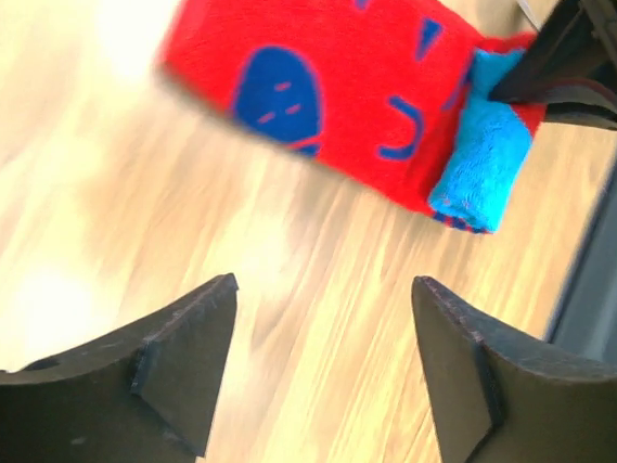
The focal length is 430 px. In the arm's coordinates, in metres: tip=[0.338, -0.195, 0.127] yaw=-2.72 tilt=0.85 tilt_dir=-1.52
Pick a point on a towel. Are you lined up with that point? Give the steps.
Towel: pixel (343, 65)
Where the gripper would land if it went straight down: (258, 243)
Error right in the picture ≈ 0.055 m
Error up in the picture ≈ 0.107 m
Picture right, in the arm's axes = (cos(yaw), sin(yaw)) = (cos(-2.72), sin(-2.72)) = (-0.912, -0.409)
Picture up, in the arm's axes = (-sin(yaw), cos(yaw)) = (0.409, -0.912)
Move = error right × picture right + error up × picture up = 0.055 × (-0.912, -0.409) + 0.107 × (0.409, -0.912) = (-0.006, -0.120) m
Target = tip + move = (0.338, -0.195) + (-0.006, -0.120) = (0.332, -0.315) m
Distance to move = √((-0.006)² + (-0.120)²) = 0.120 m
Lined up (within 0.02 m)? 0.120 ≥ 0.02, so no
